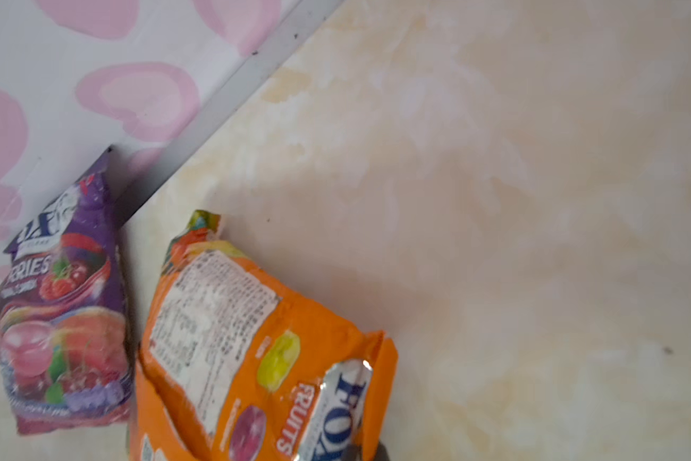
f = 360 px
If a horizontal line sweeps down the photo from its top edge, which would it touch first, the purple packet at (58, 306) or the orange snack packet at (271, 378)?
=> the purple packet
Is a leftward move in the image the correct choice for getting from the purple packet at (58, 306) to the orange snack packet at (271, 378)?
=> no
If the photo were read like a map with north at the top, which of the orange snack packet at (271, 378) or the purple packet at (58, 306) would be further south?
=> the orange snack packet
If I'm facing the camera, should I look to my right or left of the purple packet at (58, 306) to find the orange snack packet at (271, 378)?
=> left
